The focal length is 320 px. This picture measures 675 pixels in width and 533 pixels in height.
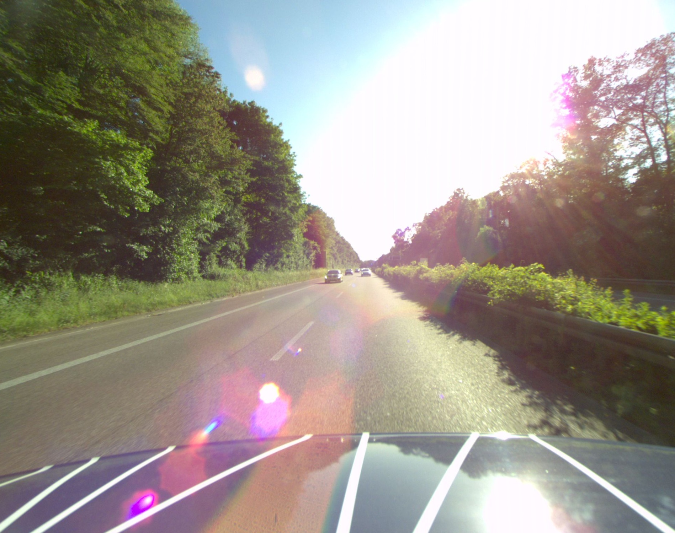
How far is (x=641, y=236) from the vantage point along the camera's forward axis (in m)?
21.2

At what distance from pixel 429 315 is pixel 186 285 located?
1692cm

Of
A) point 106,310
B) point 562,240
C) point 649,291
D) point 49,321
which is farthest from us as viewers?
point 562,240

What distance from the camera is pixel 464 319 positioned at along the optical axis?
28.9ft

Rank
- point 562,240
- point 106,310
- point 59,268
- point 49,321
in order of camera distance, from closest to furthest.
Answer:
point 49,321 < point 106,310 < point 59,268 < point 562,240

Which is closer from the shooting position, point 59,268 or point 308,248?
point 59,268

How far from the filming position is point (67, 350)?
309 inches

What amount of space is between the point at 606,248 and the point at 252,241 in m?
32.0

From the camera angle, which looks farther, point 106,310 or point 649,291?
point 649,291

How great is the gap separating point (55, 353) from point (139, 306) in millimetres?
5325

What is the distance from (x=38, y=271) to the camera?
43.9 feet

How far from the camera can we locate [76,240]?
571 inches

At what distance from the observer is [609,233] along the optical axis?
955 inches

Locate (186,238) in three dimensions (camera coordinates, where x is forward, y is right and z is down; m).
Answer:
(20.00, -8.73, -1.61)

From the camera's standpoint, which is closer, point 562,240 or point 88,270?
point 88,270

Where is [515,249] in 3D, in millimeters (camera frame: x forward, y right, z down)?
(38920, 22668, -2169)

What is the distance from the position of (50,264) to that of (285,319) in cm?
992

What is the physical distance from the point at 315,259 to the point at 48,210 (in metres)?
63.1

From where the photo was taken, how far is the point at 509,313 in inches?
256

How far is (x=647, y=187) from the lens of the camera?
78.7 feet

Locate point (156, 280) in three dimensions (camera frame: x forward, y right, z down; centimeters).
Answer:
(1845, -959, 76)

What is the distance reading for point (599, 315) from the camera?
16.1ft

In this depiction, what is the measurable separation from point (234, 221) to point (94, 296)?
55.3 ft
